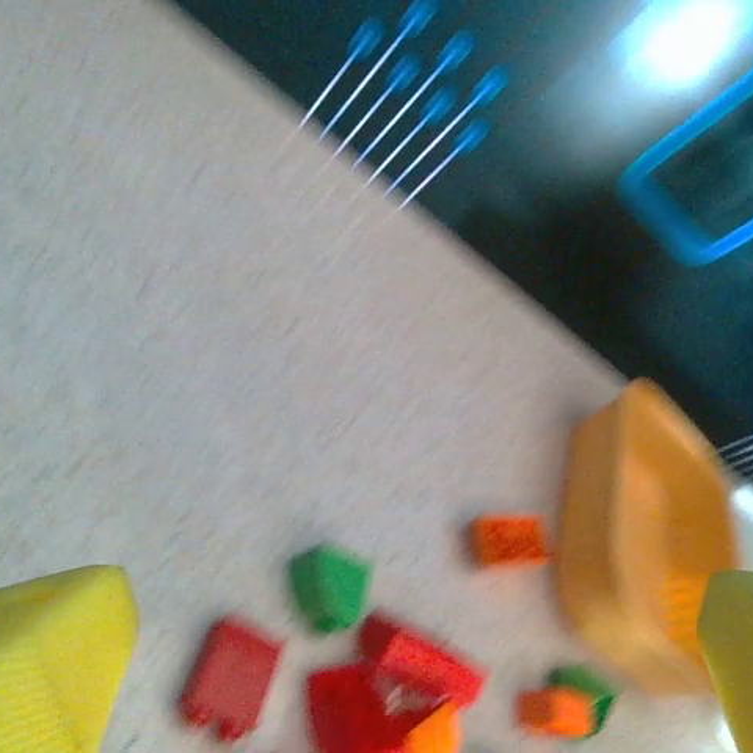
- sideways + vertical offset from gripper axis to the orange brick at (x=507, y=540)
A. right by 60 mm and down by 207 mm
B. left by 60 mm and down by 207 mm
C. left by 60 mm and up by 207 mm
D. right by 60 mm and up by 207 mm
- A.
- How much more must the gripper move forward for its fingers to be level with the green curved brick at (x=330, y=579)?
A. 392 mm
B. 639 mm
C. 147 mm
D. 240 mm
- C.
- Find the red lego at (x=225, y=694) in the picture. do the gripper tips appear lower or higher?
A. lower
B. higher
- B.
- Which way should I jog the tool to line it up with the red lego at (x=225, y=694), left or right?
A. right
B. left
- B.
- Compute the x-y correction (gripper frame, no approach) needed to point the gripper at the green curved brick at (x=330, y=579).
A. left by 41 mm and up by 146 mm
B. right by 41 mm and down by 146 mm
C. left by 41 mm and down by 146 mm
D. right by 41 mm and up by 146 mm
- C.
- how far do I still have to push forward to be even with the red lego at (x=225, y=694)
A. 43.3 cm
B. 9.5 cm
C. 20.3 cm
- B.
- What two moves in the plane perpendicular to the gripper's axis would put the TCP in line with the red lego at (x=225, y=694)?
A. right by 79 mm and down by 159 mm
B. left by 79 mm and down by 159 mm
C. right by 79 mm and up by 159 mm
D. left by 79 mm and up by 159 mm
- B.
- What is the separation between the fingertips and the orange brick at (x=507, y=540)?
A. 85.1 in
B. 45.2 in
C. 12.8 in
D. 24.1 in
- C.
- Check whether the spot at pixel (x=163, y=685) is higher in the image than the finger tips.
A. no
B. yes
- A.
